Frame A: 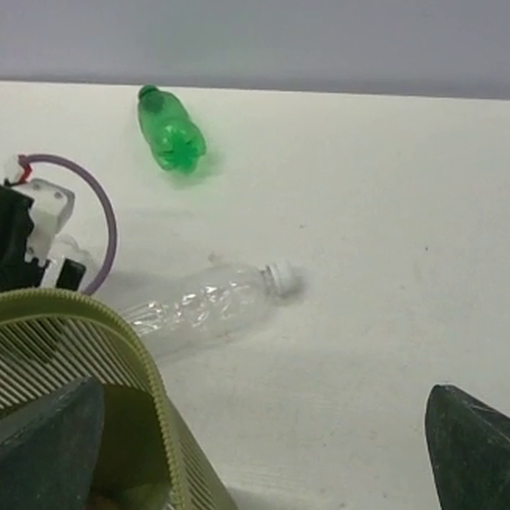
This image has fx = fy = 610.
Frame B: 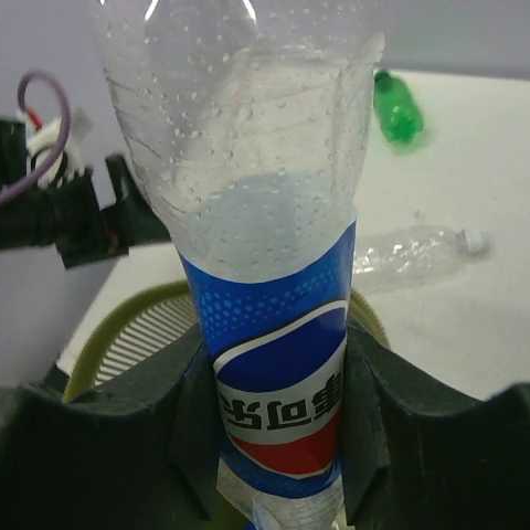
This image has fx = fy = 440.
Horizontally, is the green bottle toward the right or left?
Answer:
Right
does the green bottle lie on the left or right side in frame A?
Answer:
Left
